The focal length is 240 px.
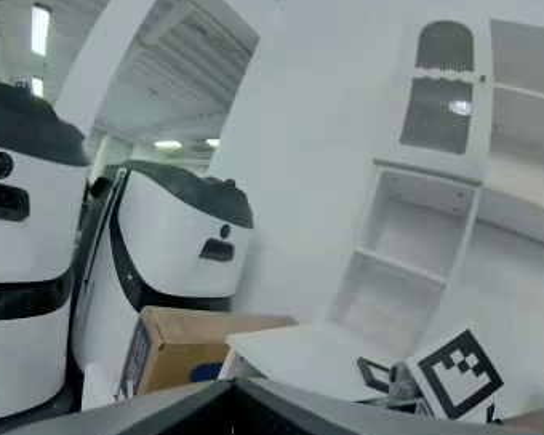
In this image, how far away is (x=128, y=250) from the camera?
67.7cm

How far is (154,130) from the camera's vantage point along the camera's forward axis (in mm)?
5029

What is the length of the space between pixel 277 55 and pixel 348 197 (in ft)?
3.949

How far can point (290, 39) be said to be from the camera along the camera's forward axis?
1.533 m

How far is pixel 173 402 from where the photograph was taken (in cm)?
7.1

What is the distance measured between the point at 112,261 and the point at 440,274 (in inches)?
42.95

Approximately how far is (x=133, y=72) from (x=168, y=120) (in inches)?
62.94

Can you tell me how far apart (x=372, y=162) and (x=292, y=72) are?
3.337 feet

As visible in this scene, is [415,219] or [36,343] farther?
[415,219]

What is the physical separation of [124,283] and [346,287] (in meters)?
0.700

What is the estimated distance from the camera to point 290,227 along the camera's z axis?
1124 mm

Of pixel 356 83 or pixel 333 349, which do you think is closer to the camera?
pixel 333 349

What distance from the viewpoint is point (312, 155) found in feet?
3.828

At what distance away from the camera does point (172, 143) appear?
16.986ft

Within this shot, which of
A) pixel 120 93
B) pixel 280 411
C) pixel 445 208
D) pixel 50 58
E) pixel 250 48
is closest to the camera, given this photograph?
pixel 280 411

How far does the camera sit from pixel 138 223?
2.280ft

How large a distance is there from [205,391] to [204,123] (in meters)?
4.624

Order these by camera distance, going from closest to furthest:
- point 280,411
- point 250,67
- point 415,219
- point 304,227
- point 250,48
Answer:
1. point 280,411
2. point 415,219
3. point 304,227
4. point 250,67
5. point 250,48

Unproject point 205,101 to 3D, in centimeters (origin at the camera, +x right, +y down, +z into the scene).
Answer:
(-97.3, -182.3, 353.5)

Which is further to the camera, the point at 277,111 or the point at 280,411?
the point at 277,111

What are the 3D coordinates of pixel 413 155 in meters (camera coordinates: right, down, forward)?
(0.395, -0.178, 0.646)

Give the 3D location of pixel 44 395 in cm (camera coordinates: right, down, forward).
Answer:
(-67.6, 52.3, 40.5)

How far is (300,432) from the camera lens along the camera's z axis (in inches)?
2.32
